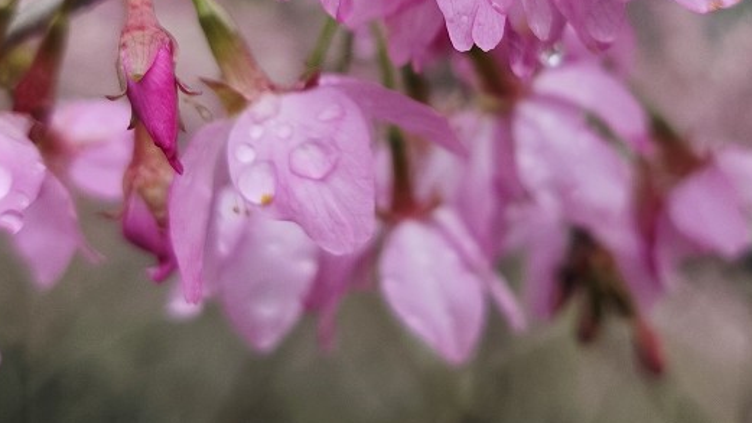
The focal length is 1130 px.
<question>Can you tell me which is farther away, the pink petal located at (195, 205) or pixel (602, 256)?</question>
<answer>pixel (602, 256)</answer>
<question>Which one is farther, camera-wise: pixel (111, 130) or pixel (285, 181)?</question>
<answer>pixel (111, 130)</answer>
<question>Calculate the distance from the pink petal located at (195, 205) to pixel (602, 256).</question>
<answer>7.9 centimetres</answer>
<question>Between pixel (111, 130) and pixel (541, 145), what's the distance?</question>
<answer>5.5 centimetres</answer>
<question>Estimate depth: pixel (541, 145).</question>
<answer>14.8 centimetres</answer>
